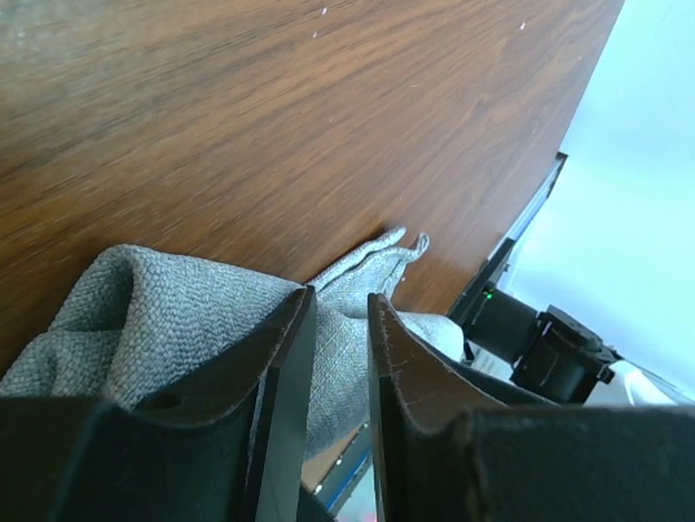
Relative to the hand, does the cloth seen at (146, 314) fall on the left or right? Looks like left.
